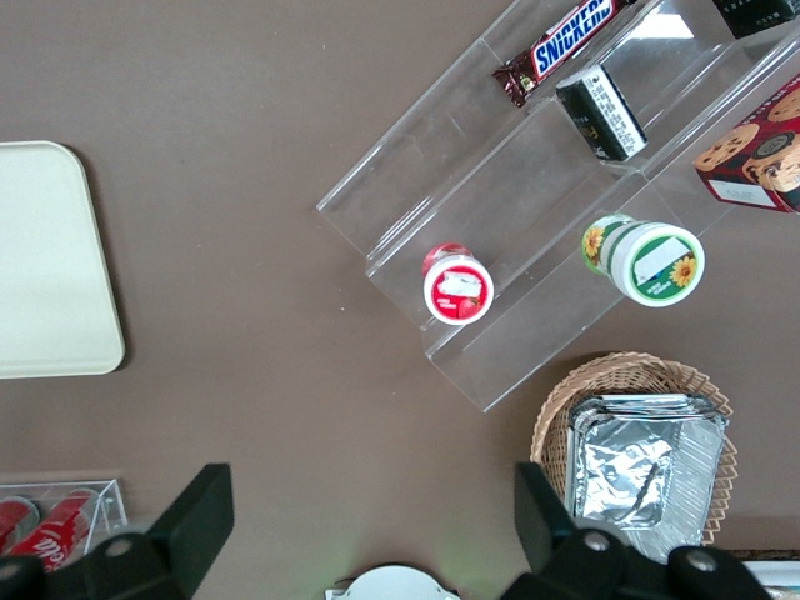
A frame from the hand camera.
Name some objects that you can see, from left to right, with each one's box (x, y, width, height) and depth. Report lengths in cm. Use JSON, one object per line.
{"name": "white plastic tray", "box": [0, 141, 124, 238], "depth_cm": 56.1}
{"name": "clear plastic bin", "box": [0, 480, 129, 81], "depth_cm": 62.2}
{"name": "red soda can", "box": [10, 489, 89, 83], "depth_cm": 52.6}
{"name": "clear plastic bin", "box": [319, 0, 481, 410], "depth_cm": 52.3}
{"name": "chocolate candy bar", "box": [492, 0, 144, 106], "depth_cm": 45.6}
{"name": "wicker basket", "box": [531, 352, 207, 192], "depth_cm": 54.7}
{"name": "chocolate candy bar", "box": [556, 66, 92, 95], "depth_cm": 36.9}
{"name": "silver foil package", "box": [566, 395, 162, 167], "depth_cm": 54.5}
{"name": "red cookie box", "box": [694, 75, 106, 137], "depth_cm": 31.1}

